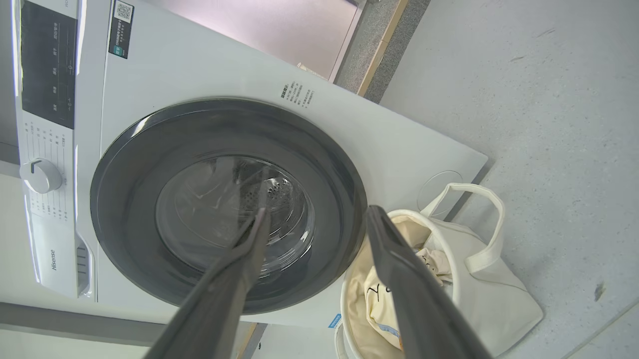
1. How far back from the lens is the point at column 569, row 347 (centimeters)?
About 34.2 centimeters.
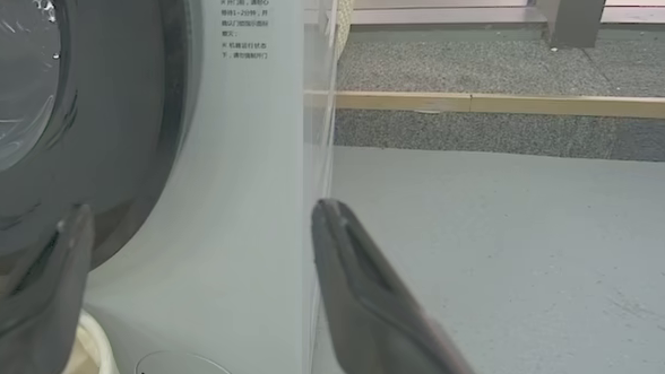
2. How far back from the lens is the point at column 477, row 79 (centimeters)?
About 109.7 centimeters.
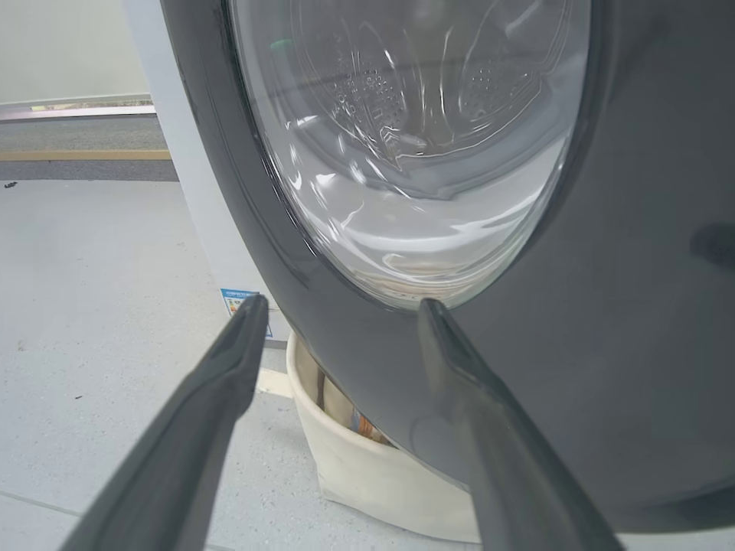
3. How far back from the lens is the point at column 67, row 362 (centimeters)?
About 66.5 centimeters.
